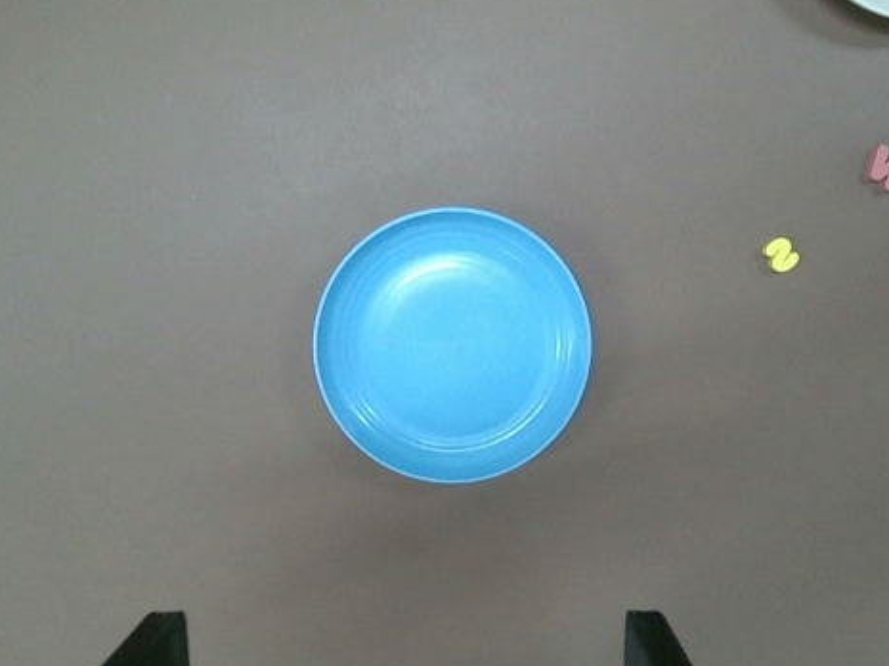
Prompt: What is the distance that the fingertips are from the blue plate at pixel (x=452, y=330) (cm)? A rough figure will do.
Response: 39

